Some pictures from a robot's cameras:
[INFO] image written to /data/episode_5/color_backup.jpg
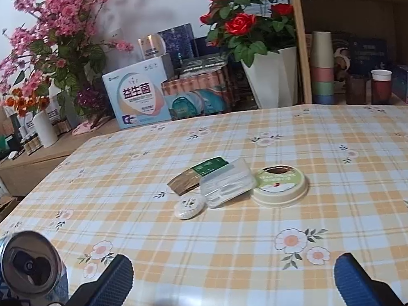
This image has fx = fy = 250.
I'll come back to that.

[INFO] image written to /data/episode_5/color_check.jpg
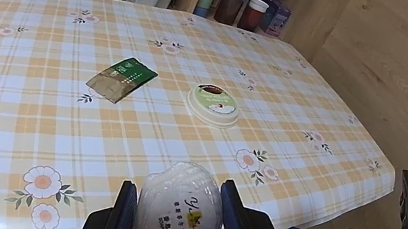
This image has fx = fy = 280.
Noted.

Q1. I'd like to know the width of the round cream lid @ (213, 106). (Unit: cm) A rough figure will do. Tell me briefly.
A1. Just about 8 cm.

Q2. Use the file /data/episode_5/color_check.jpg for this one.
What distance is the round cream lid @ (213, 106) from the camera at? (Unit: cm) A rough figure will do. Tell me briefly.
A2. Looks like 42 cm.

